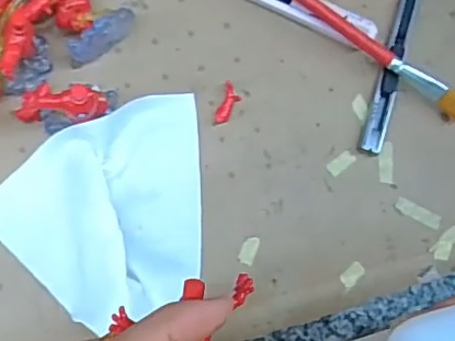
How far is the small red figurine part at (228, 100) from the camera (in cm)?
32.8
